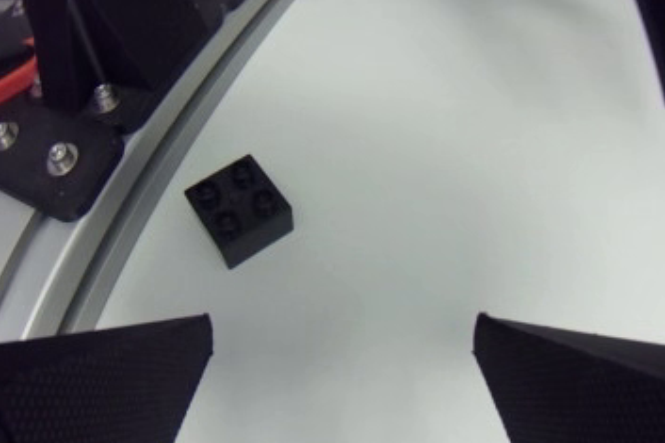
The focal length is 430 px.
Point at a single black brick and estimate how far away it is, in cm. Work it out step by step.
Pixel: (240, 206)
Endpoints: (218, 170), (264, 245)
Apparent size = sqrt((264 - 218)^2 + (245 - 170)^2) = 88 px
Real size ≈ 3.6 cm
Distance = focal length * real size / apparent size = 430 * 3.6 / 88 = 17.6 cm
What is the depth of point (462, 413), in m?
0.15
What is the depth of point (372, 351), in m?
0.16
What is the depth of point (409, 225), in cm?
18.3
